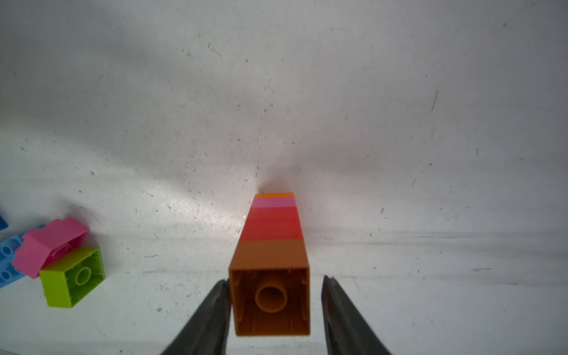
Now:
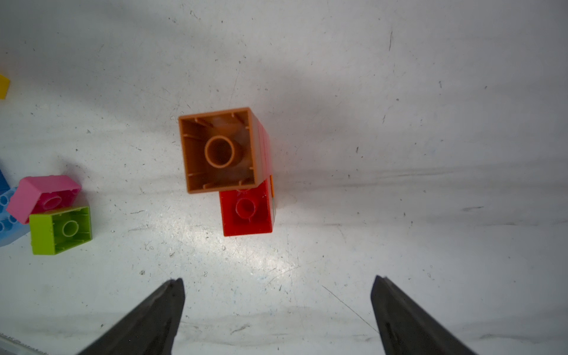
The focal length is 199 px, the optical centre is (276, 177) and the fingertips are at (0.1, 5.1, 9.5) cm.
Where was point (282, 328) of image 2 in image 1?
out of view
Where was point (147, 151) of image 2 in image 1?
[160, 197]
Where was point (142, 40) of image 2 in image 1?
[150, 74]
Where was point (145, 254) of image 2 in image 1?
[161, 294]
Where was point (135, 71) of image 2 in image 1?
[143, 110]
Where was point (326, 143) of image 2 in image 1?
[351, 202]
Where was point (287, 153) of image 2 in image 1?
[310, 210]
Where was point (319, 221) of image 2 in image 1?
[336, 273]
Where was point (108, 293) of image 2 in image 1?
[125, 325]
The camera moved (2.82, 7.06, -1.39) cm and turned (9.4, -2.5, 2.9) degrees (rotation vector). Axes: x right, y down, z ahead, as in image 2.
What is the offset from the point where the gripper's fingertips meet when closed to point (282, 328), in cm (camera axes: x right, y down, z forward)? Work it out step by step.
In image 1: out of view, so can't triangulate
Depth by eye ≈ 18.3 cm
Right of the camera ≈ 0.5 cm
Down from the camera ≈ 13.0 cm
From the fingertips = (right, down, depth) - fingertips = (0.5, 13.0, 18.3) - (0.1, 5.1, 9.5) = (0.4, 7.9, 8.8) cm
Between the fingers? no
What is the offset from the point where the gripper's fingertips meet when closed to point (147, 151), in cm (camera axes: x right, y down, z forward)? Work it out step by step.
In image 1: (160, 197)
Lens distortion: small
Corrected for the turn = (160, 197) rotated by (-9.4, 2.5, -2.9) degrees = (170, 236)
Disparity in y = 236 - 151 = 85 px
Pixels from centre = 236 - 177 = 59 px
Depth = (focal length * move down - pixels from centre * move ahead) / disparity = (199 * 7.06 - 59 * (-1.39)) / 85 = (1404.94 - (-82.01)) / 85 = 1486.95 / 85 = 17.5 cm
Right of the camera ≈ -11.4 cm
Down from the camera ≈ -2.1 cm
From the fingertips = (right, down, depth) - fingertips = (-11.4, -2.1, 17.5) - (0.1, 5.1, 9.5) = (-11.5, -7.2, 8.0) cm
Between the fingers? no
